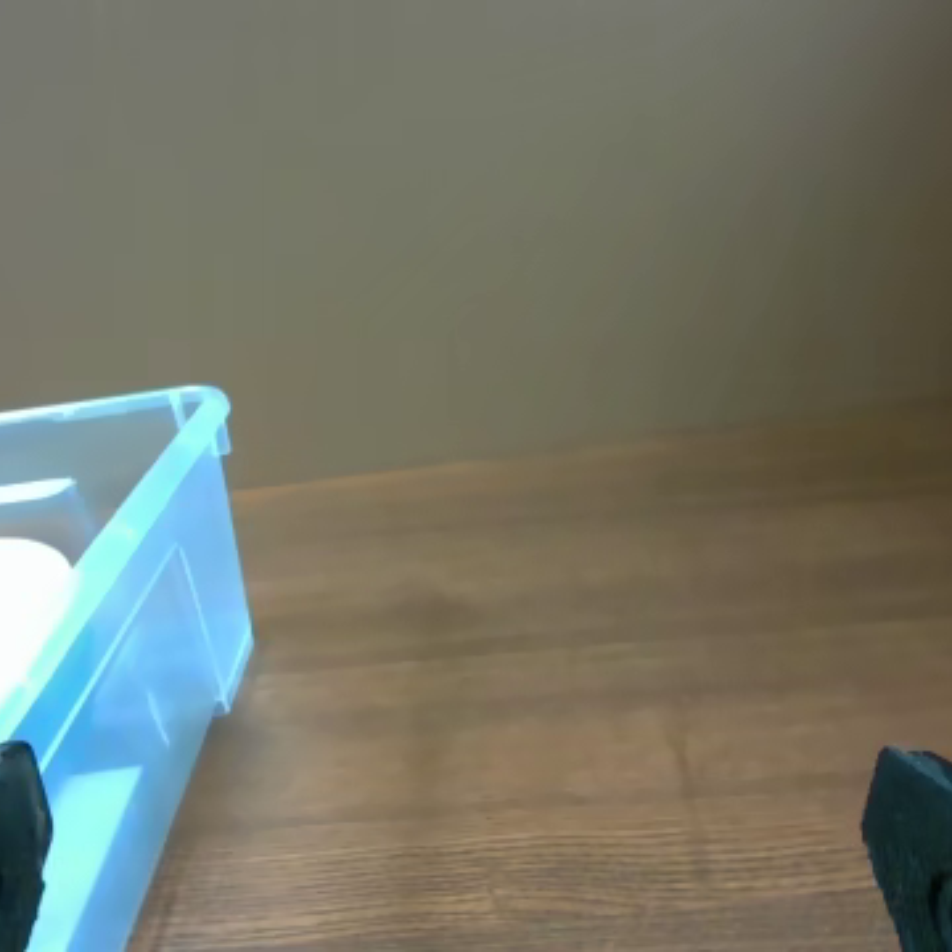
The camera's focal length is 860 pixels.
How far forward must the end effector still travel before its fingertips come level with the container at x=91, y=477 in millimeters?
324 mm
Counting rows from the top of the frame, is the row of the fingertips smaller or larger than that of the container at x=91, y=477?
Larger
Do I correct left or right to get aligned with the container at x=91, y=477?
Left
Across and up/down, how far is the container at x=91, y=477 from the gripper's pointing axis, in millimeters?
200 mm left, 112 mm down
